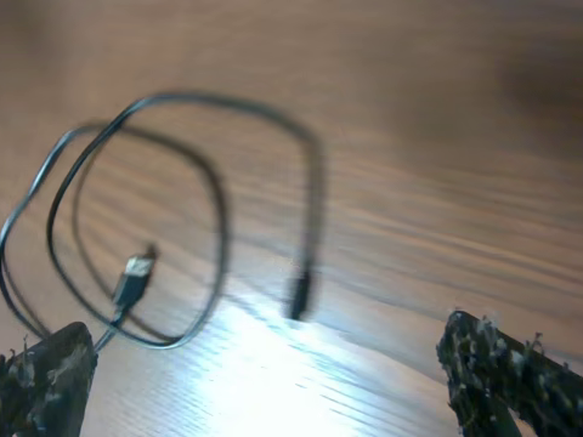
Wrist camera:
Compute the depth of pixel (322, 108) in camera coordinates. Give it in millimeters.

216 mm

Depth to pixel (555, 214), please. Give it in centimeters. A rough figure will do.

19 cm

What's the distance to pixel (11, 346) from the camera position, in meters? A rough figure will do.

0.29 m

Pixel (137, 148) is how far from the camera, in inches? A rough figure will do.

10 in

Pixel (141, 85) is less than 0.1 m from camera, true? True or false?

False

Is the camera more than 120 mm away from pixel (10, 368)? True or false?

False

